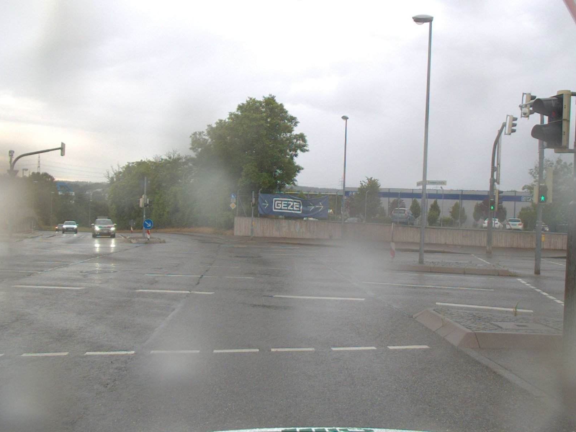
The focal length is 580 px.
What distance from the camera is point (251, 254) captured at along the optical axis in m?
24.7

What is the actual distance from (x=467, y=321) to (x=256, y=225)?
3762cm

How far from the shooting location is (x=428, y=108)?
1962 cm

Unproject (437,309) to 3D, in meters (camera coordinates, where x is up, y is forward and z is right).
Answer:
(-1.37, 8.89, 2.30)

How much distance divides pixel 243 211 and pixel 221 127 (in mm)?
12538

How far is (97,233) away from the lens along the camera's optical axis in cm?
4730

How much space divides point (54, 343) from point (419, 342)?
177 inches

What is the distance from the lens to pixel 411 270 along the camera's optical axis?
1824 centimetres

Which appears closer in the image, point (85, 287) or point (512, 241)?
point (85, 287)

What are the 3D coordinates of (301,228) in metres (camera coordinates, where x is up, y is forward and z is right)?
(-0.88, 42.05, 0.97)

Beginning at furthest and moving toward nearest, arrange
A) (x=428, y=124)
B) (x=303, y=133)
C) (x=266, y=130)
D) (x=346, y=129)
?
(x=303, y=133)
(x=266, y=130)
(x=346, y=129)
(x=428, y=124)

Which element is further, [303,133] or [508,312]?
[303,133]

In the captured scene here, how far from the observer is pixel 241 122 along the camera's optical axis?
49199 mm

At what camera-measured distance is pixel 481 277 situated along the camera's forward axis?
16.5m

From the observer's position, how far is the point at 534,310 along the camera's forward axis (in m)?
10.3

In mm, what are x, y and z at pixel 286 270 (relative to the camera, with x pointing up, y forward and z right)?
(-1556, 17298, -38)

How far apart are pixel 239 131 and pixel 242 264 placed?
98.4 feet

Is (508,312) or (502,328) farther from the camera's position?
(508,312)

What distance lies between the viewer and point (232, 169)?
5175 cm

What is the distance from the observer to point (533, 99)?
248 inches

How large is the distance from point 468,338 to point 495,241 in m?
28.2

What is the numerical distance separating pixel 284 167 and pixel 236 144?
14.7 ft

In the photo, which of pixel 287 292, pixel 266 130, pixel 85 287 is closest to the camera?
pixel 287 292
